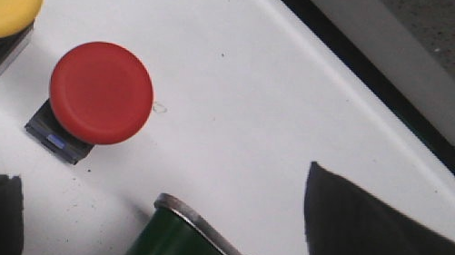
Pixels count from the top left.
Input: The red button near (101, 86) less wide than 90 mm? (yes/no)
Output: Yes.
